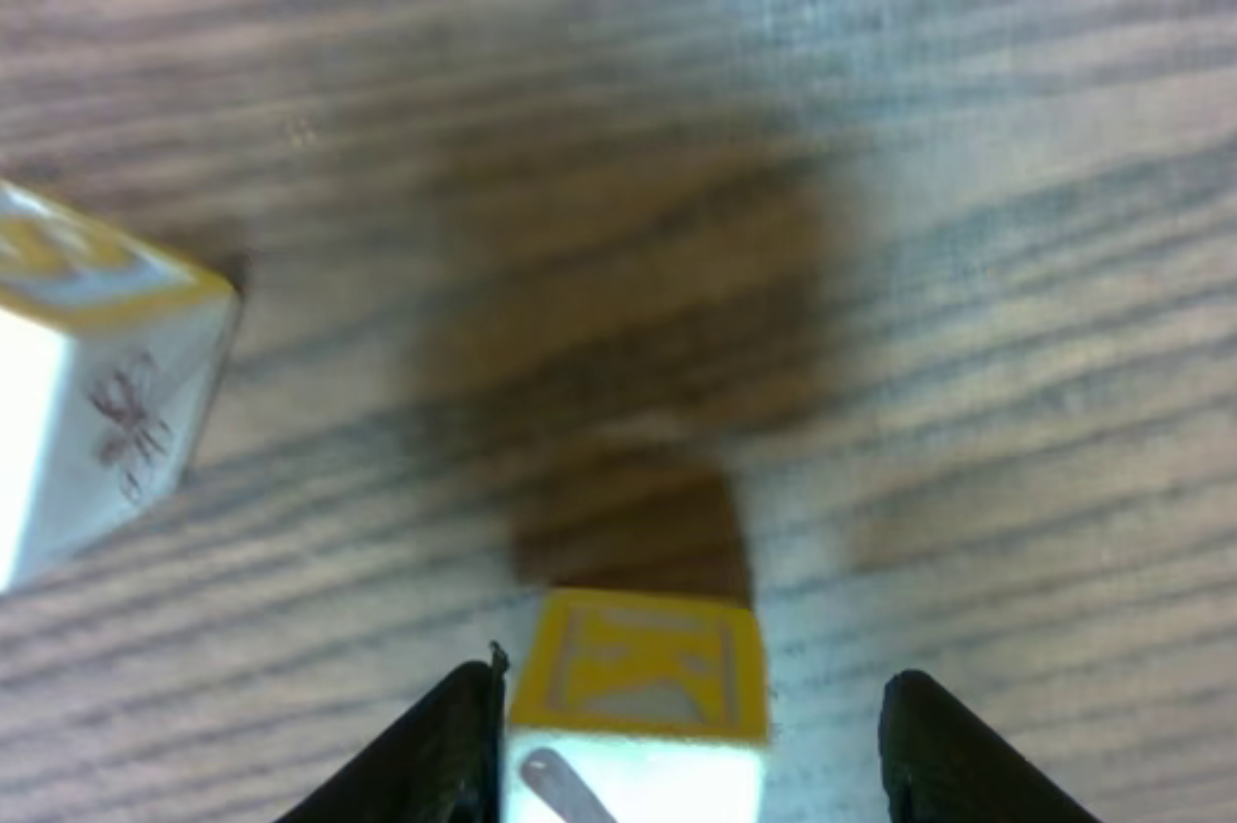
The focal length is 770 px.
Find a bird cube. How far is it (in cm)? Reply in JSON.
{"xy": [638, 712], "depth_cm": 8.4}
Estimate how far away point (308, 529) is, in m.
0.108
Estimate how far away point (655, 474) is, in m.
0.106
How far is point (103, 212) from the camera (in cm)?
9.4
